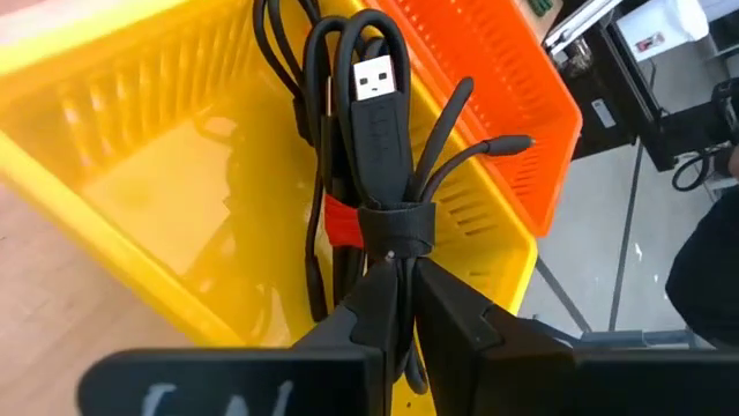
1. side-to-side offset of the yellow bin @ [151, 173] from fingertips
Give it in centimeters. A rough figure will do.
9 centimeters left or so.
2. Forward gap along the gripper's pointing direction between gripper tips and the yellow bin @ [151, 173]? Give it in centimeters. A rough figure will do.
4 centimeters.
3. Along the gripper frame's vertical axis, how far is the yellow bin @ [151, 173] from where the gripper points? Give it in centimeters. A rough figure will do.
It's 2 centimeters up in the gripper's frame.
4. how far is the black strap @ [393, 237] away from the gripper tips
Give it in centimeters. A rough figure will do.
The black strap @ [393, 237] is 2 centimeters away.
